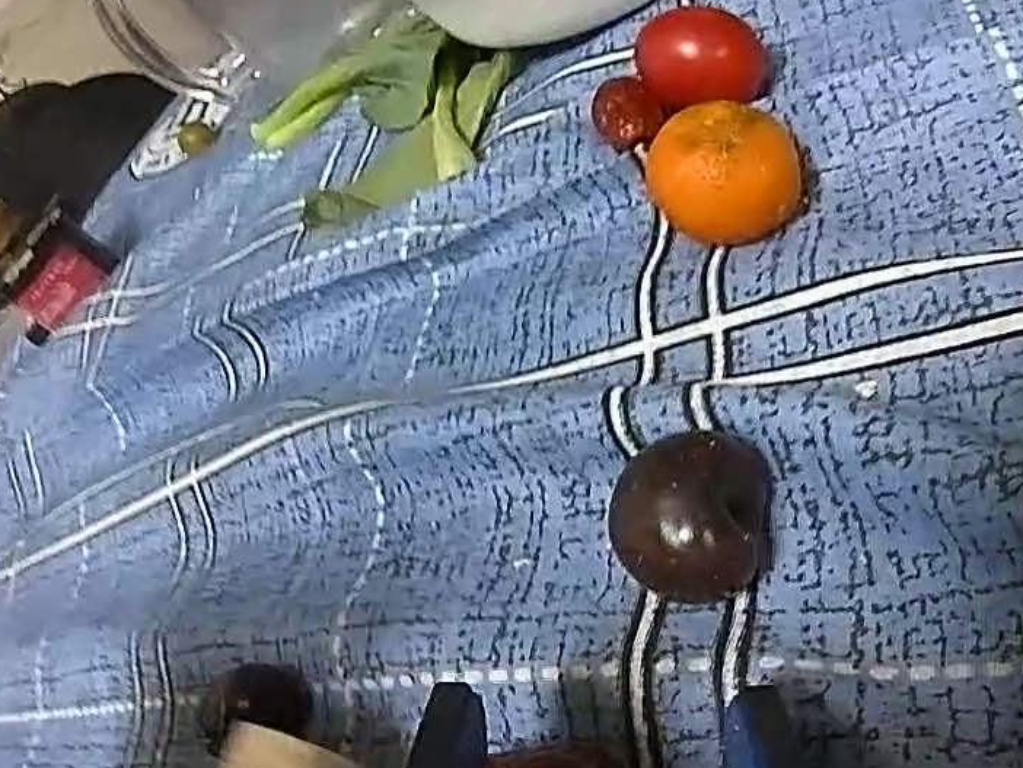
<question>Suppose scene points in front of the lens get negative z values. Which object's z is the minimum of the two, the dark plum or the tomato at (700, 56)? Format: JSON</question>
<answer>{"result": "the tomato"}</answer>
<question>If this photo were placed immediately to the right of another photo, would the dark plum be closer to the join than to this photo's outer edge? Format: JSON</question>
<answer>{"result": "no"}</answer>
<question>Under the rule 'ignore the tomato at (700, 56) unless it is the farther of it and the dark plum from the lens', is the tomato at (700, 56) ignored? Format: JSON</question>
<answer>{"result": "no"}</answer>
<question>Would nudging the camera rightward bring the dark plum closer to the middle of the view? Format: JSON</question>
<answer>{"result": "yes"}</answer>
